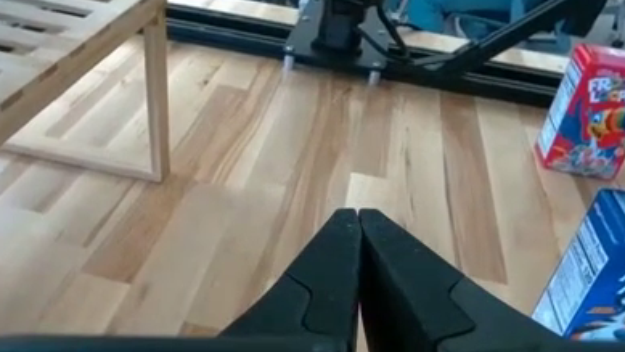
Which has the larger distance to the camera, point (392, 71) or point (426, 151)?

Point (392, 71).

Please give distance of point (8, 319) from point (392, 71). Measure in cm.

47.5 cm.

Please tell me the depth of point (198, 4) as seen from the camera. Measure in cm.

75.1 cm.

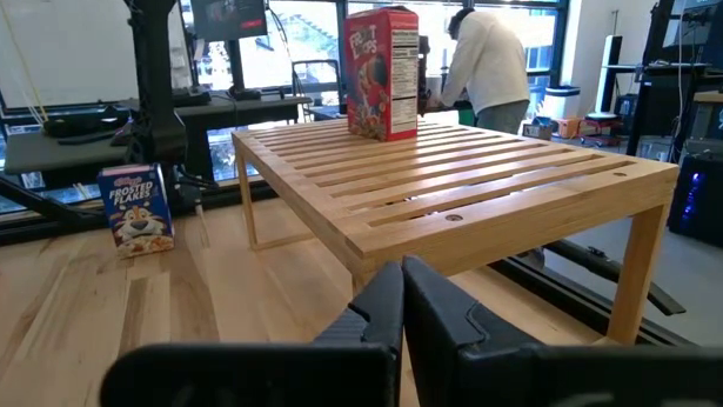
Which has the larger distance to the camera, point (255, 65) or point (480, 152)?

Point (255, 65).

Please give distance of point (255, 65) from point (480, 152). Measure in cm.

363.8 cm.

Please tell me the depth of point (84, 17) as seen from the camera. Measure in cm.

279.7 cm.

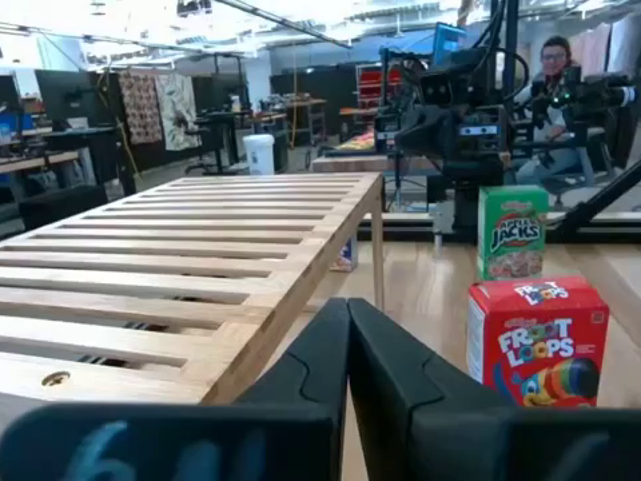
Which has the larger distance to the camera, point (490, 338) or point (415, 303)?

Point (415, 303).

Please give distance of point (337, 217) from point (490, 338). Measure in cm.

13.0 cm.

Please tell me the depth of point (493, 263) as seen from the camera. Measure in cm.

56.1 cm.

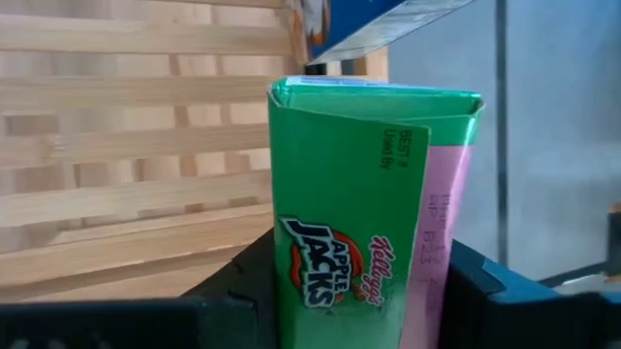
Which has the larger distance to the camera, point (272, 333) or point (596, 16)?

Point (596, 16).

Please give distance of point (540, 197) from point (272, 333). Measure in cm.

209.4 cm.

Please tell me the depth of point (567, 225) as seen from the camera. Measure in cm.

183.4 cm.

